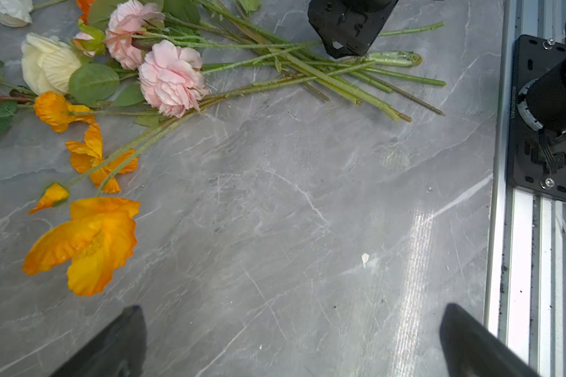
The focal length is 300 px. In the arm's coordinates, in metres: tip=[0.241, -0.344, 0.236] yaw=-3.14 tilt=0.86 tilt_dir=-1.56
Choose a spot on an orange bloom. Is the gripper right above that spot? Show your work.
Orange bloom: at (93, 239)
Where the gripper would land: (294, 295)
Gap right in the picture ≈ -0.125 m
Gap up in the picture ≈ 0.035 m
Picture right, in the arm's axes = (cos(yaw), sin(yaw)) = (cos(-3.14), sin(-3.14)) = (-1.000, -0.002)
Picture up, in the arm's axes = (-sin(yaw), cos(yaw)) = (0.002, -1.000)
Move = gap right * picture right + gap up * picture up = -0.125 * (-1.000, -0.002) + 0.035 * (0.002, -1.000) = (0.125, -0.035) m
Target = tip + move = (0.241, -0.344) + (0.125, -0.035) = (0.366, -0.379) m
Length of the move = sqrt(0.125^2 + (-0.035)^2) = 0.130 m
Lined up (within 0.02 m)? 0.130 >= 0.02, so no
